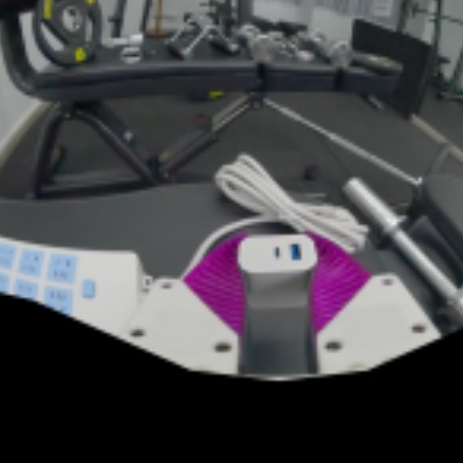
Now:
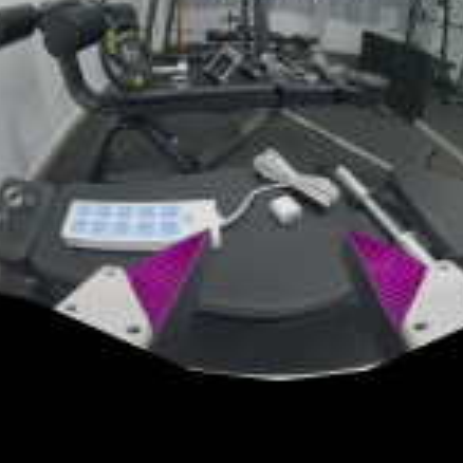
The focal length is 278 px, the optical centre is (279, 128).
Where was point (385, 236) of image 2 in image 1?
[429, 290]
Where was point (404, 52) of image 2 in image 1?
[402, 42]
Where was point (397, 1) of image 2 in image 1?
out of view
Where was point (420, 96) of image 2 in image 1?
[418, 90]
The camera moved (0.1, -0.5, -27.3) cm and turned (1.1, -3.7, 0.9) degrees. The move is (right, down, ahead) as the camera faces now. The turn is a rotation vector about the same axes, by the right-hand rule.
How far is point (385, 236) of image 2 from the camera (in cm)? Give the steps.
Match in image 1: (429, 290)
Lens distortion: too large to triangulate
Depth ≈ 56.5 cm
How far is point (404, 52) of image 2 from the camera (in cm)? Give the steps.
Match in image 1: (402, 42)
Lens distortion: too large to triangulate
Depth ≈ 251.3 cm
